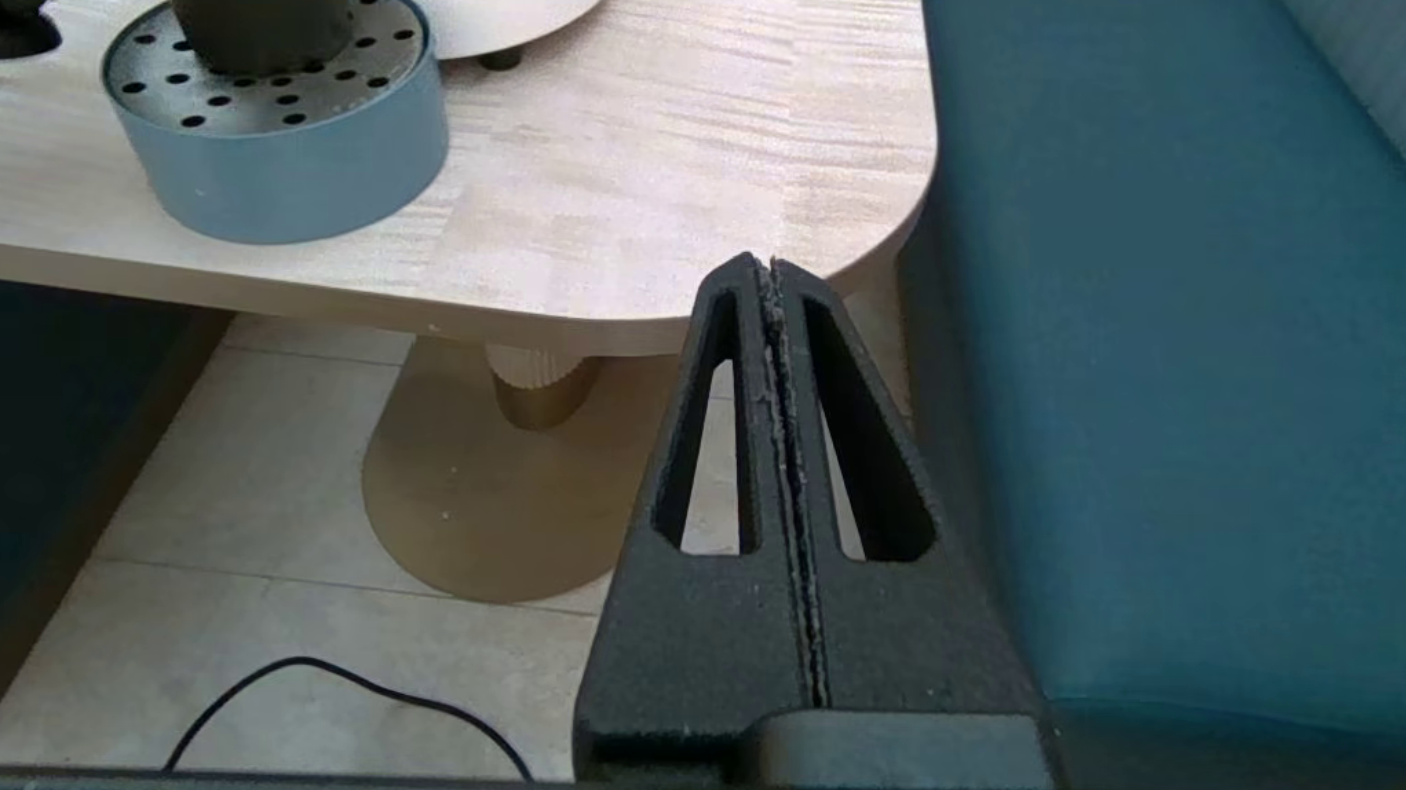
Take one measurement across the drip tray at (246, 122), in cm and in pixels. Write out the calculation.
Actual span ~ 11.5 cm
Edges: (128, 140), (444, 92)
Span in pixels = sqrt((444 - 128)**2 + (140 - 92)**2) = 320 px
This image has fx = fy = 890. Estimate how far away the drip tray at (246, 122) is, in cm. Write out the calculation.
Distance from the camera = focal length * actual span / span in pixels = 890 * 11.5 / 320 = 32.0 cm
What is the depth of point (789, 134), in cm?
40.2
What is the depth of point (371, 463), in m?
1.101
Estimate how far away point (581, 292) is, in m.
0.328
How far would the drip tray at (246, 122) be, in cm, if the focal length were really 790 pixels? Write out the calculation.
Distance from the camera = focal length * actual span / span in pixels = 790 * 11.5 / 320 = 28.4 cm
